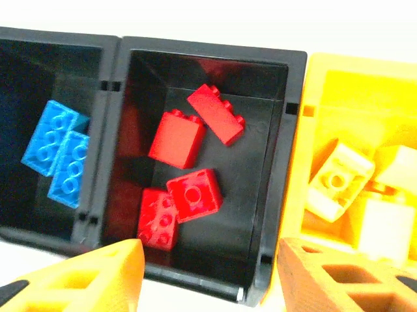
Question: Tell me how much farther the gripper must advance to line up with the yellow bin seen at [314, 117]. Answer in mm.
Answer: 74 mm from the fingertips.

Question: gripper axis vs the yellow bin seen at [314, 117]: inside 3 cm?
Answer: no

